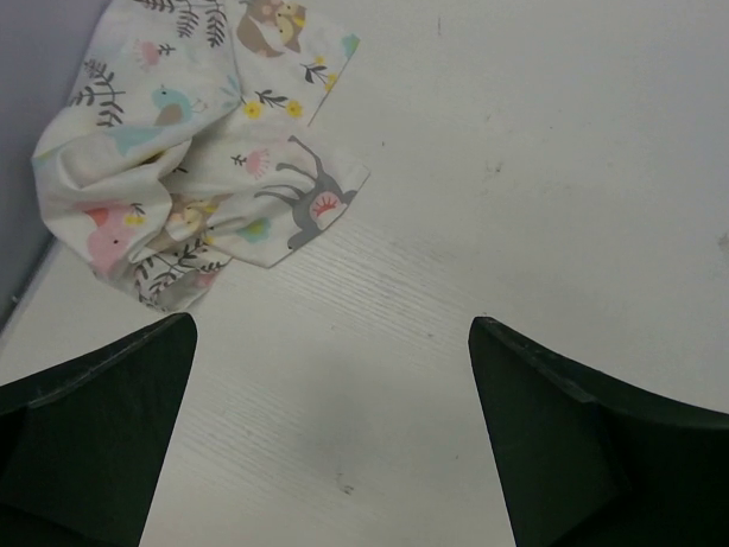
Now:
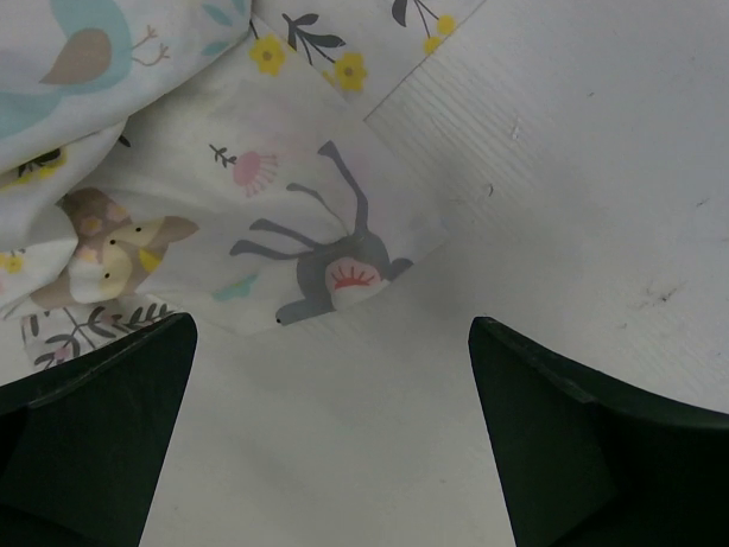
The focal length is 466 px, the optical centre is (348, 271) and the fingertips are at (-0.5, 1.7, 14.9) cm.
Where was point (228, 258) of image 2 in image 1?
[254, 199]
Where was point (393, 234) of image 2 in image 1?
[342, 177]
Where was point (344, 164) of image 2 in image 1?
[303, 143]
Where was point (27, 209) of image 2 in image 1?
[152, 173]
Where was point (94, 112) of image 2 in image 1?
[179, 132]
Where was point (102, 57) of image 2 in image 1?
[178, 113]
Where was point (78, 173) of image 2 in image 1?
[173, 163]
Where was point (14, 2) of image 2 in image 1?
[136, 102]
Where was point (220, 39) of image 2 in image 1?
[229, 101]
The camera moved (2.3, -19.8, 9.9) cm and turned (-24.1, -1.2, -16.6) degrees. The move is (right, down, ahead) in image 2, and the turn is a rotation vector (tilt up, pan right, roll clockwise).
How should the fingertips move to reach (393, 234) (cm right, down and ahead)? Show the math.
Match in image 1: (342, 177)
Lens distortion: small
Corrected for the turn = (342, 177) rotated by (24.1, 1.2, 16.6) degrees = (417, -54)
Disparity in y = -54 − 234 = -288 px
Pixels from centre = -54 − 271 = -325 px
Depth = (focal length × move down − pixels from centre × move ahead) ÷ disparity = (466 × (-19.8) − (-325) × 9.9) ÷ (-288) = (-9226.8 − (-3217.5)) ÷ (-288) = -6009.3 ÷ (-288) = 20.9 cm
Right of the camera = (x − centre x) × depth ÷ focal length = (393 − 348) × 20.9 ÷ 466 = 2.0 cm
Down from the camera = (y − centre y) × depth ÷ focal length = (234 − 271) × 20.9 ÷ 466 = -1.7 cm
Offset = (right, down, depth) − fingertips = (2.0, -1.7, 20.9) − (-0.5, 1.7, 14.9) = (2.5, -3.4, 6.0) cm
Would the fingertips close on that exact spot? no
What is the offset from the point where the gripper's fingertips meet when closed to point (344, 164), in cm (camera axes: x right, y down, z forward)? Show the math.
Match in image 1: (303, 143)
Lens distortion: small
Corrected for the turn = (303, 143) rotated by (24.1, 1.2, 16.6) degrees = (384, -118)
Disparity in y = -118 − 164 = -282 px
Pixels from centre = -118 − 271 = -389 px
Depth = (focal length × move down − pixels from centre × move ahead) ÷ disparity = (466 × (-19.8) − (-389) × 9.9) ÷ (-282) = (-9226.8 − (-3851.1)) ÷ (-282) = -5375.7 ÷ (-282) = 19.1 cm
Right of the camera = (x − centre x) × depth ÷ focal length = (344 − 348) × 19.1 ÷ 466 = -0.2 cm
Down from the camera = (y − centre y) × depth ÷ focal length = (164 − 271) × 19.1 ÷ 466 = -4.4 cm
Offset = (right, down, depth) − fingertips = (-0.2, -4.4, 19.1) − (-0.5, 1.7, 14.9) = (0.3, -6.1, 4.2) cm
Would the fingertips close on that exact spot? no
